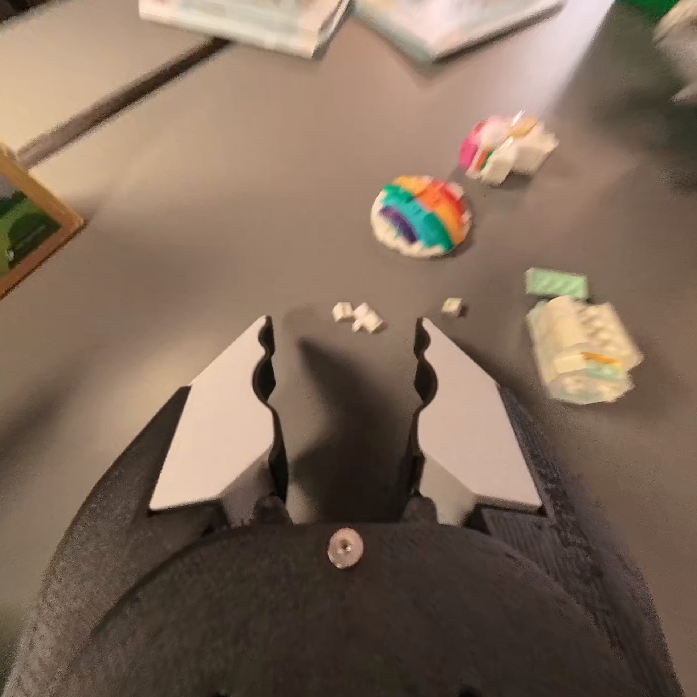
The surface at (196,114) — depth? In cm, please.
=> Depth: 22.7cm.
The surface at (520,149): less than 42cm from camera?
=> Yes
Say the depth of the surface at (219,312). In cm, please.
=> Looks like 16.9cm.
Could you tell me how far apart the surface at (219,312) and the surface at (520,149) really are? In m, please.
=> 0.221m
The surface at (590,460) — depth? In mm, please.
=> Roughly 144mm from the viewpoint.
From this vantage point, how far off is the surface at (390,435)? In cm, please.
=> Somewhere near 14.7cm.
